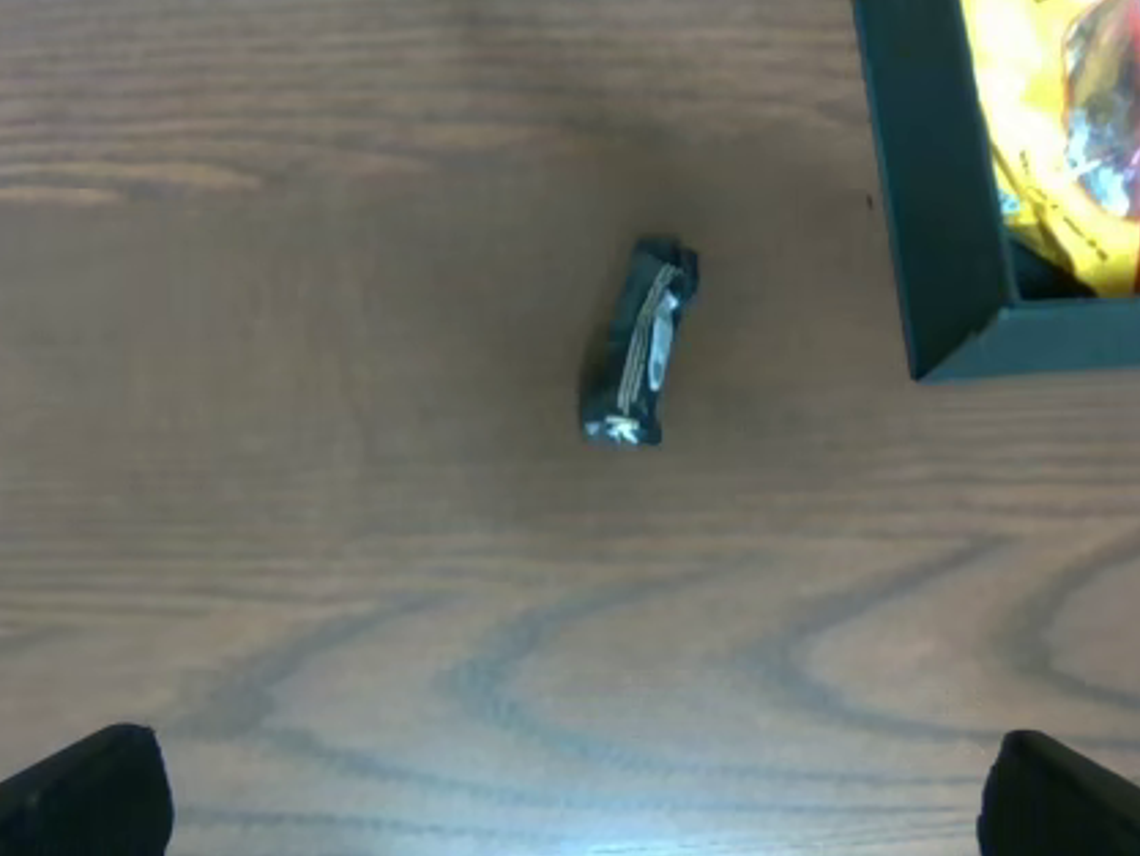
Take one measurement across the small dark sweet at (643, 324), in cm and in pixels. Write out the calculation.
True span ≈ 8.4 cm
Edge pixels: (615, 444), (664, 239)
Span in pixels = sqrt((664 - 615)^2 + (444 - 239)^2) = 211 px
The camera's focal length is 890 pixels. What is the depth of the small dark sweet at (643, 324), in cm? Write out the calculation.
Depth = focal length * true span / span in pixels = 890 * 8.4 / 211 = 35.4 cm
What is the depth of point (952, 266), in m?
0.312
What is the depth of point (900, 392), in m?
0.352
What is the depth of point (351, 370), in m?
0.360
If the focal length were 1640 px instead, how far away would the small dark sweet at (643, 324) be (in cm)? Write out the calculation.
Depth = focal length * true span / span in pixels = 1640 * 8.4 / 211 = 65.3 cm
